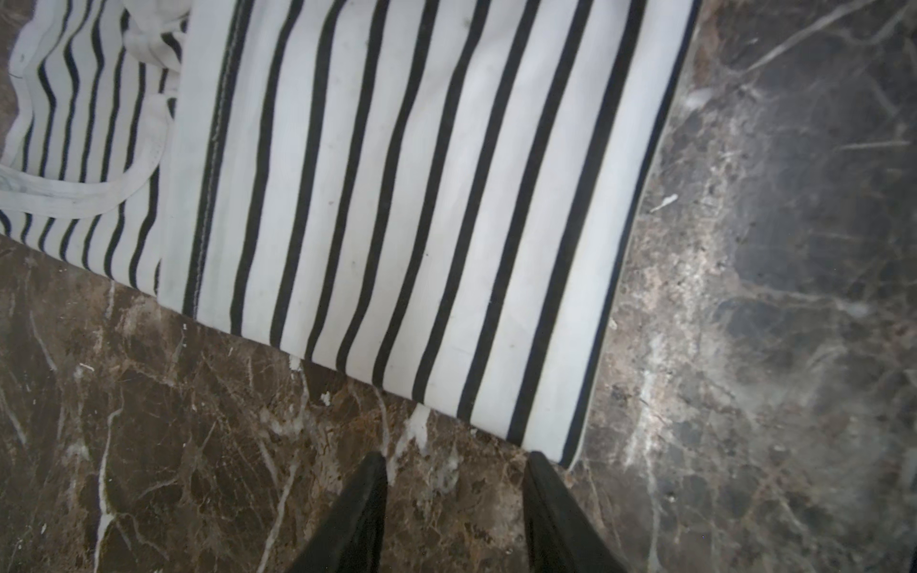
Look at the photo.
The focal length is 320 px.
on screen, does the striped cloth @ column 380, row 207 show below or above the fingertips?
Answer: above
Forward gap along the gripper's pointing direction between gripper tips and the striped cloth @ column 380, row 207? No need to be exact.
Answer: about 0.08m
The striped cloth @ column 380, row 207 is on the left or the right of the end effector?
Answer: left
